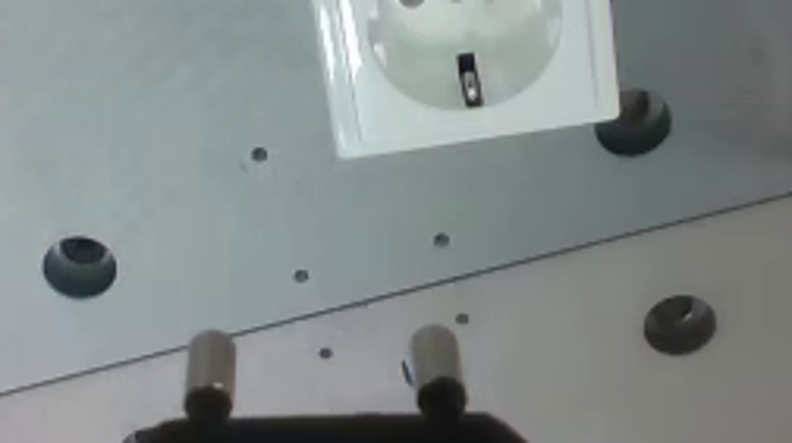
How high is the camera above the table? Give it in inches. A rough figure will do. 16 inches
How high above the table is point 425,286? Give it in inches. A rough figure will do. 0 inches
